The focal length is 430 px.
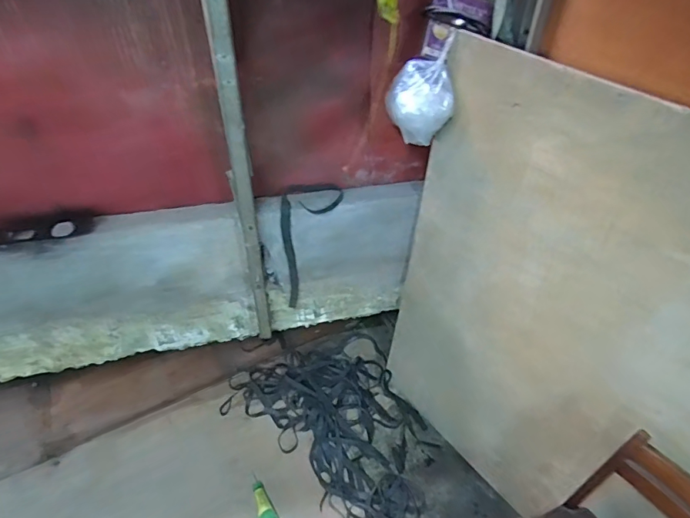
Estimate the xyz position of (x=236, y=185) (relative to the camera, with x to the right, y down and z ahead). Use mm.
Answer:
(-244, -166, 997)

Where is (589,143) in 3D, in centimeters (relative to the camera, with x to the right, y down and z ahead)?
(45.0, -21.1, 77.5)

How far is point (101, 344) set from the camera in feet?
4.302

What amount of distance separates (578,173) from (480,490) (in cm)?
107.9

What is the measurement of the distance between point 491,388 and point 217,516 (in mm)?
906

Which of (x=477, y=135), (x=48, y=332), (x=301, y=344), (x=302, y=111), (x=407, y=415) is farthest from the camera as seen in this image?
(x=301, y=344)

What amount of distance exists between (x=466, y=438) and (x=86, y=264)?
1216mm

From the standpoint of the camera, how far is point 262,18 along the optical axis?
97.0cm

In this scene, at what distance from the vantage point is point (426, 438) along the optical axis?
1.515m

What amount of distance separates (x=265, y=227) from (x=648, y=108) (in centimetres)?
86.3

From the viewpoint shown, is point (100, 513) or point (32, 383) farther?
point (32, 383)

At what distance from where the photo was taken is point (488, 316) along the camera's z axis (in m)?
1.133

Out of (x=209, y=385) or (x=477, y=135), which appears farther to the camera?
(x=209, y=385)

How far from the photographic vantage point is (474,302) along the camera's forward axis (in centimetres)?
115.9

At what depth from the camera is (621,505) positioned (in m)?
0.983

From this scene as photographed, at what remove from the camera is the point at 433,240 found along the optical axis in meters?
1.206

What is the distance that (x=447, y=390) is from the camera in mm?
1393

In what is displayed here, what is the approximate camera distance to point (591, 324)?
2.920 ft

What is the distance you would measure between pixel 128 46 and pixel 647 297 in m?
1.144

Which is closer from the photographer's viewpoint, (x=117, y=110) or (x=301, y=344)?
(x=117, y=110)

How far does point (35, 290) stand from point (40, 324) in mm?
131

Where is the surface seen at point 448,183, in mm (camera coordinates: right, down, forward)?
(262, -189, 1080)

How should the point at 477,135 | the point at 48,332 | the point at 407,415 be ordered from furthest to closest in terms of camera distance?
the point at 407,415, the point at 48,332, the point at 477,135
